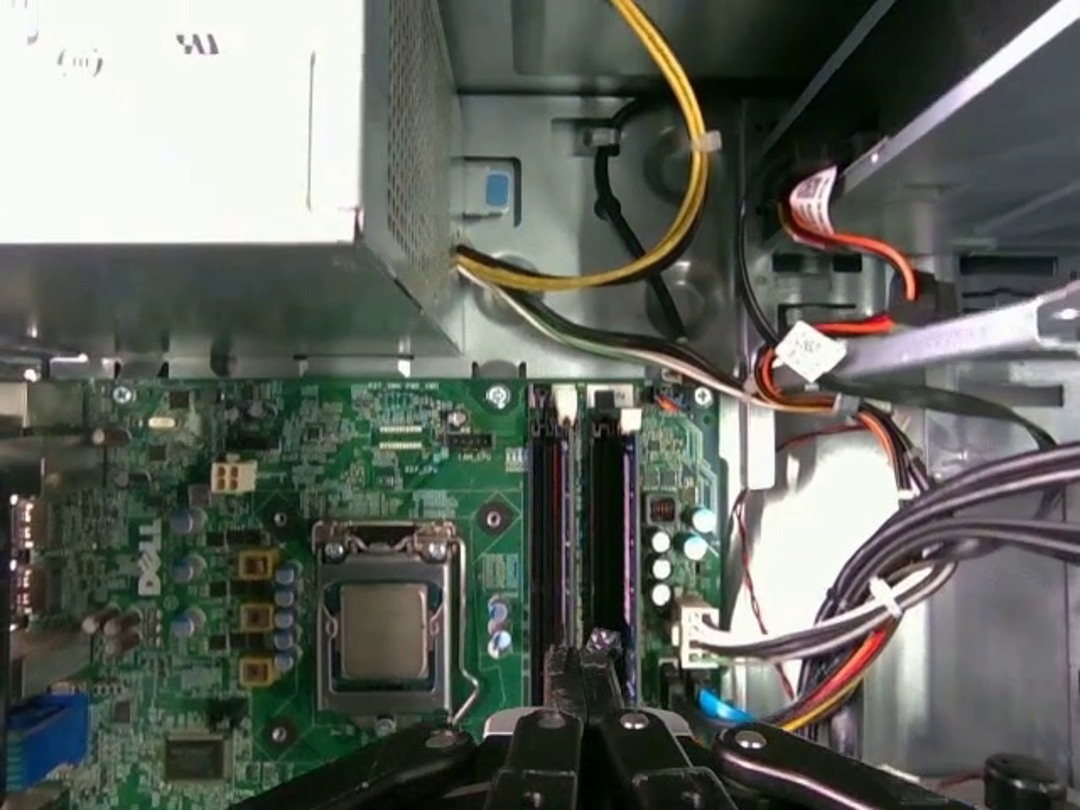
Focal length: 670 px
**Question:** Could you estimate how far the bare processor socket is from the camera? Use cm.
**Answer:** 22.8

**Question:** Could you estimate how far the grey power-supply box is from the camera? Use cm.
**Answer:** 9.6

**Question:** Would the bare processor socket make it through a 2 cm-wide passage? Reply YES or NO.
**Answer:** NO.

